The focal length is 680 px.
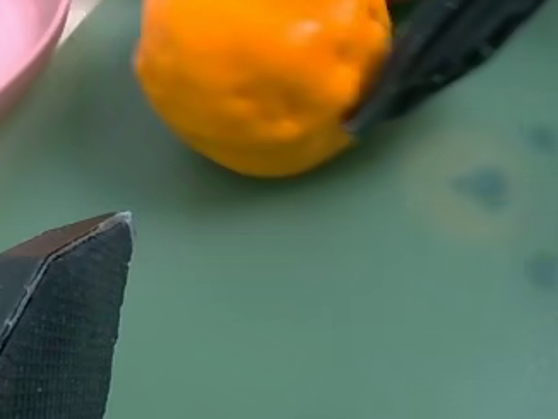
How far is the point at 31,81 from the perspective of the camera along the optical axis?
0.762 feet

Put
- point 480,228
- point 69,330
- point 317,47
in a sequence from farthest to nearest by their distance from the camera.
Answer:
point 480,228, point 317,47, point 69,330

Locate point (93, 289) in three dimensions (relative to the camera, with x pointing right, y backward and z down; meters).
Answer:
(-0.023, -0.086, 0.010)

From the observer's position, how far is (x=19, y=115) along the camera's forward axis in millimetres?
229

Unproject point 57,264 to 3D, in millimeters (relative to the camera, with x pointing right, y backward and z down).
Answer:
(-25, -77, 6)

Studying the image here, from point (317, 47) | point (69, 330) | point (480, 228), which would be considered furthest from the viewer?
point (480, 228)

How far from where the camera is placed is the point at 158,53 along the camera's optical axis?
0.578 feet

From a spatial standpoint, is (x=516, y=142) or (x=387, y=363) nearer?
(x=387, y=363)

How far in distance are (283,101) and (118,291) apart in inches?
3.30

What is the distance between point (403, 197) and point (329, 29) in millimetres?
59

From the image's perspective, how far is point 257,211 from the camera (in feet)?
0.643

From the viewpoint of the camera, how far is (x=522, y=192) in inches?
7.85

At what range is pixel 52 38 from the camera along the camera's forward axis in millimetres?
231

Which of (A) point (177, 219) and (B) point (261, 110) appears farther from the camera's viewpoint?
(A) point (177, 219)

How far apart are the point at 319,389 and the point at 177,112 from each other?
8.0 cm

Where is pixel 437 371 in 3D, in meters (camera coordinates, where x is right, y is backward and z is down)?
(0.038, -0.162, 0.039)

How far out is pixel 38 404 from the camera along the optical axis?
7.1 centimetres

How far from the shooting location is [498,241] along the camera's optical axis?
18.7cm

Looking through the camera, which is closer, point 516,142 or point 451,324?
point 451,324

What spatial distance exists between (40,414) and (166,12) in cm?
12.4

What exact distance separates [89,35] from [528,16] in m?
0.165

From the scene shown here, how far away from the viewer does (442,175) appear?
0.204m

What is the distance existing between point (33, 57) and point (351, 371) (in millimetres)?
146
